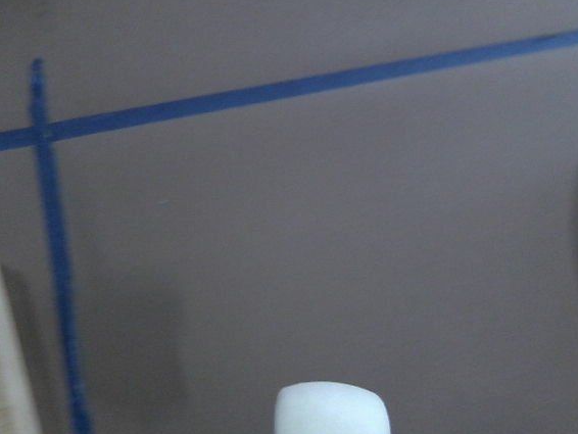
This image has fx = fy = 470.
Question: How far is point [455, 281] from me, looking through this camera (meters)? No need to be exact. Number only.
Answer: 0.27

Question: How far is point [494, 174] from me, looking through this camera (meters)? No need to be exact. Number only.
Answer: 0.29

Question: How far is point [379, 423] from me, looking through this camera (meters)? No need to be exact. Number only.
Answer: 0.18

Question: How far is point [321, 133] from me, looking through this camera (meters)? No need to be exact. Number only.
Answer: 0.27

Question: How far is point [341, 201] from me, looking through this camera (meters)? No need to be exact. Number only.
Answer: 0.27

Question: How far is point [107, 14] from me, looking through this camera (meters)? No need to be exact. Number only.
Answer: 0.26

